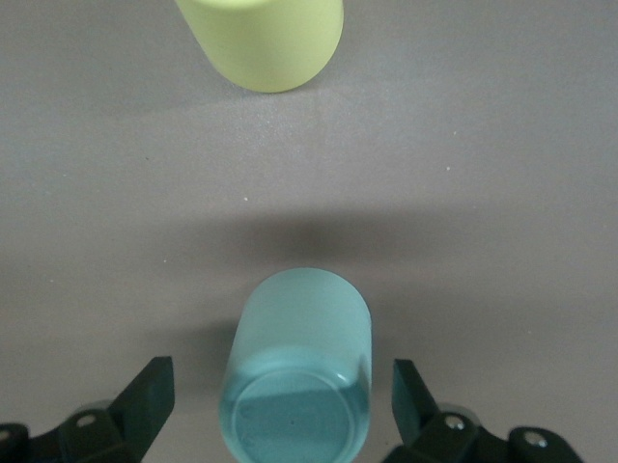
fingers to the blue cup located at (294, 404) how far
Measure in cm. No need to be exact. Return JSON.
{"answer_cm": 4}
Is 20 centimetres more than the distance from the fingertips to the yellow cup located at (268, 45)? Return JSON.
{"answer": true}
